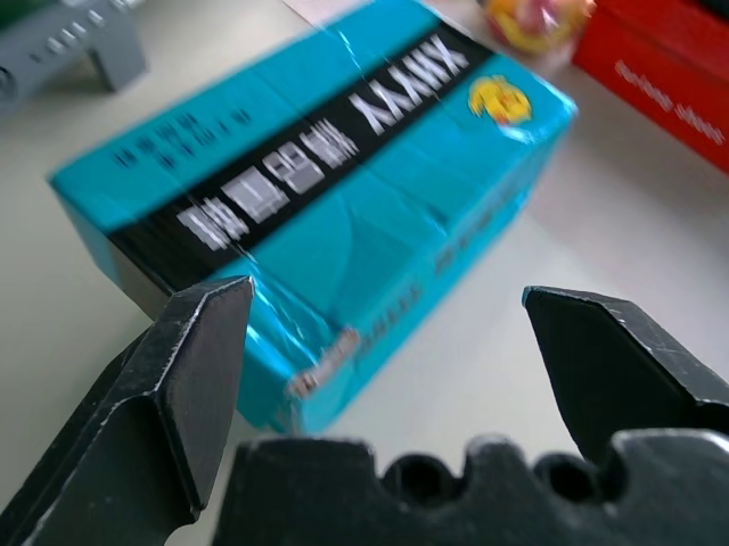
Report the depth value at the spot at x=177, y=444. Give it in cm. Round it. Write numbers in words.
six centimetres
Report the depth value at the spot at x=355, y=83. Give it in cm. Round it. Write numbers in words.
twenty centimetres
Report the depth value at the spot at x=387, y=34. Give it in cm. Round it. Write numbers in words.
twenty-two centimetres
